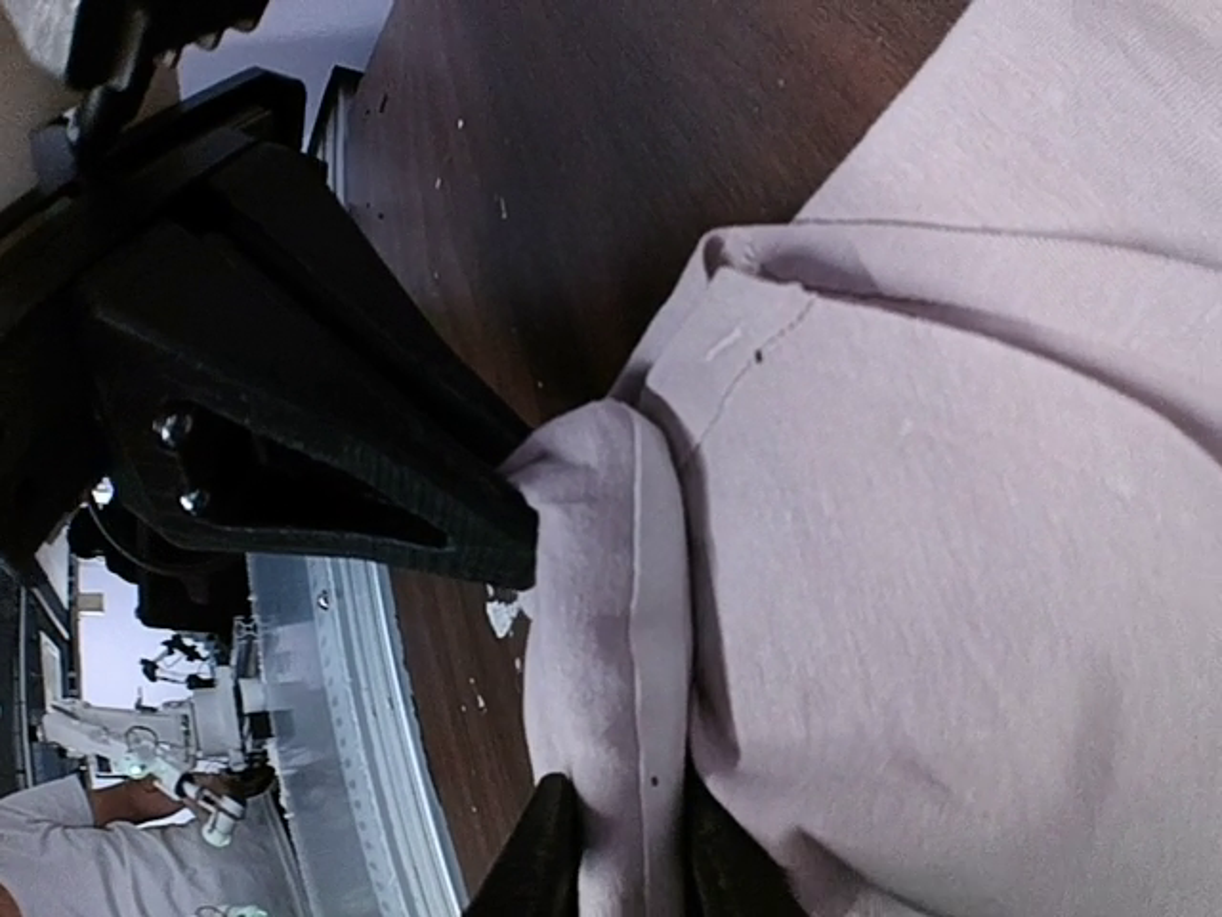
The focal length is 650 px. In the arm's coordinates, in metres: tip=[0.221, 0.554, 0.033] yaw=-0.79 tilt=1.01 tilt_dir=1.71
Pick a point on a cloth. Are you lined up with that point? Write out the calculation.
Cloth: pixel (930, 396)
Spot straight below the gripper: (680, 786)
Offset right in the image ≈ 0.046 m
Offset up in the image ≈ 0.057 m
Image right, in the arm's axes = (cos(yaw), sin(yaw)) = (cos(-0.79), sin(-0.79)) = (0.704, -0.710)
Image up, in the arm's axes = (-sin(yaw), cos(yaw)) = (0.710, 0.704)
Move = offset right · image right + offset up · image up = 0.046 · (0.704, -0.710) + 0.057 · (0.710, 0.704) = (0.073, 0.007) m
Goal = tip + move = (0.221, 0.554) + (0.073, 0.007) = (0.294, 0.561) m
Distance to move = √(0.073² + 0.007²) = 0.073 m
Lined up (within 0.02 m)? 0.073 ≥ 0.02, so no
